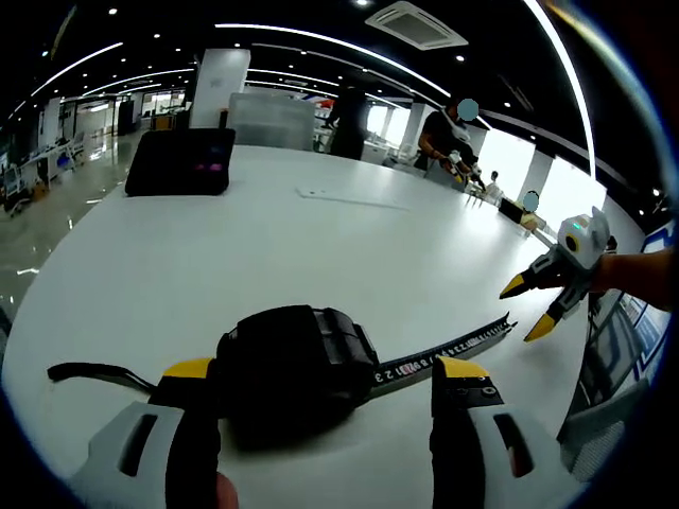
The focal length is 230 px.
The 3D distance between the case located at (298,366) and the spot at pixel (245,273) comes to 17.6 centimetres.
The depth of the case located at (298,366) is 7.9 centimetres.
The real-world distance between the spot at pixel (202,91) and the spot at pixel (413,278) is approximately 526.4 centimetres.
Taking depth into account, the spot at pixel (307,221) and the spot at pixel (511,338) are 37.8 centimetres apart.
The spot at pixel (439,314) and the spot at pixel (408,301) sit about 4.5 centimetres from each other.
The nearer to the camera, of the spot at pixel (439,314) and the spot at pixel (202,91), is the spot at pixel (439,314).
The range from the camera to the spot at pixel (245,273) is 23.2 centimetres.
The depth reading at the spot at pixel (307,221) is 36.9 centimetres.
